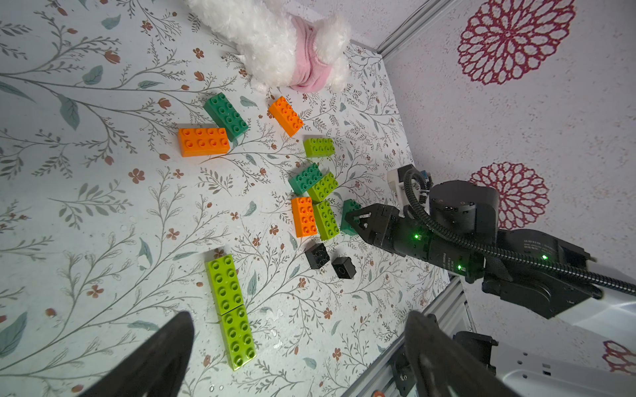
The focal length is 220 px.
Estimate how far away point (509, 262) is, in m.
0.26
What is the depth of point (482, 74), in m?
0.59
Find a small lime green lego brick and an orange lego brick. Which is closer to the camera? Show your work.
Small lime green lego brick: pixel (319, 146), depth ≈ 44.0 cm
Orange lego brick: pixel (199, 141), depth ≈ 30.5 cm
Depths: 30.5 < 44.0
Closer: orange lego brick
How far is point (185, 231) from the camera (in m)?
0.29
